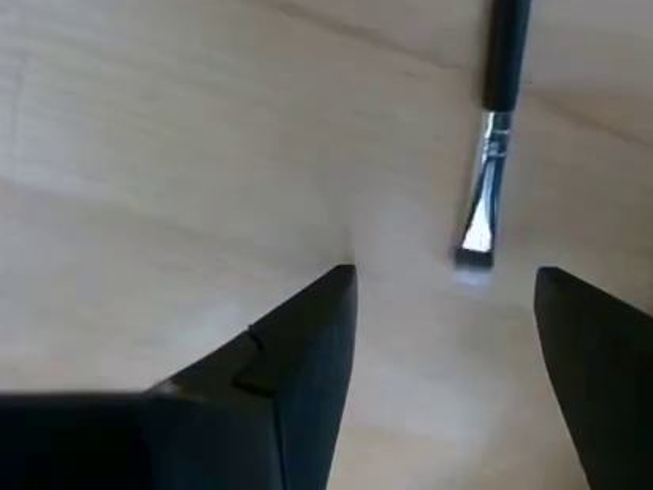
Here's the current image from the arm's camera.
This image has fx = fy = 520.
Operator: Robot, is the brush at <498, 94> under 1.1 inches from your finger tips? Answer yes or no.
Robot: no
